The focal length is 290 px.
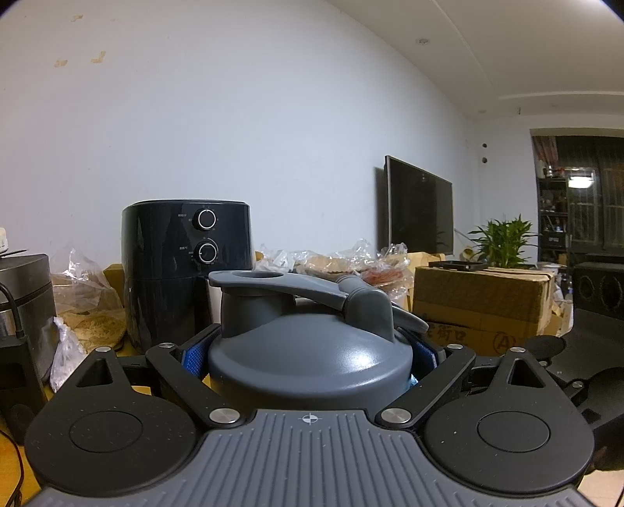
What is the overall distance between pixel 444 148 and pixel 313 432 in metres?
2.584

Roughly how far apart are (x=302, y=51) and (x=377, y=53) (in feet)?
2.339

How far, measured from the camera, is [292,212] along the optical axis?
3.855 feet

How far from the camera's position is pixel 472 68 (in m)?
1.721

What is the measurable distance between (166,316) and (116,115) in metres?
0.704

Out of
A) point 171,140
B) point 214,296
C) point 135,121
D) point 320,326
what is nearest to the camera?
point 320,326

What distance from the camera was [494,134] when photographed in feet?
8.477

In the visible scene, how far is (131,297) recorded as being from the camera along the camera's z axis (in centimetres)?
44.7

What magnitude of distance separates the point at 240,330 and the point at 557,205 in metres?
3.667

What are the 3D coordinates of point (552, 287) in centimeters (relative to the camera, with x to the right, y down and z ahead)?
(40.4, 4.1, 36.0)

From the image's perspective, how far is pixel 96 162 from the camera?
2.164ft

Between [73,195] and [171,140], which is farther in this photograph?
[171,140]

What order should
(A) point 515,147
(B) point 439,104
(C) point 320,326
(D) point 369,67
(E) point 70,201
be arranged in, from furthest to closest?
1. (A) point 515,147
2. (B) point 439,104
3. (D) point 369,67
4. (E) point 70,201
5. (C) point 320,326

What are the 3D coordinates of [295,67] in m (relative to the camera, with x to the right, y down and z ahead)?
(-0.071, -0.899, 1.120)

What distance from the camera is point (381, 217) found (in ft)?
5.222

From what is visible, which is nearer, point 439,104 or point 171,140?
point 171,140

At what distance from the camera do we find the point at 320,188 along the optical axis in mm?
1273

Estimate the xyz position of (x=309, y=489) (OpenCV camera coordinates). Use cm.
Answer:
(0.0, 4.1, 4.1)

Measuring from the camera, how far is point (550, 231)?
95.24 inches

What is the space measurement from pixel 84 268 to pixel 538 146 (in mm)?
3903

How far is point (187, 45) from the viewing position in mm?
779

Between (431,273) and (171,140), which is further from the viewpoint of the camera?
(171,140)

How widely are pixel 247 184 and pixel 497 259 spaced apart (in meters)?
1.657
